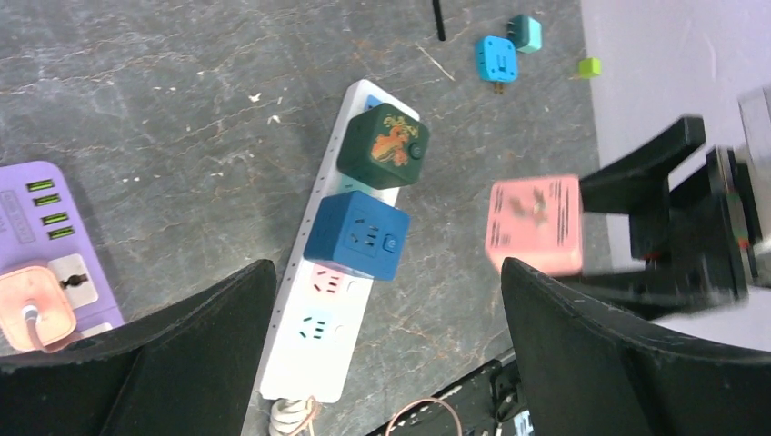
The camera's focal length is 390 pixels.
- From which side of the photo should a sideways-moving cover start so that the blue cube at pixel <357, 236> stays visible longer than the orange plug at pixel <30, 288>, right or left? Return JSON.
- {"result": "left"}
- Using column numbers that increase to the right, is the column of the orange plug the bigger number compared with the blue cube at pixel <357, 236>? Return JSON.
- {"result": "no"}
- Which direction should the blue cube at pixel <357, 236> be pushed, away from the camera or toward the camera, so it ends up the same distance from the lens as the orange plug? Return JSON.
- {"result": "toward the camera"}
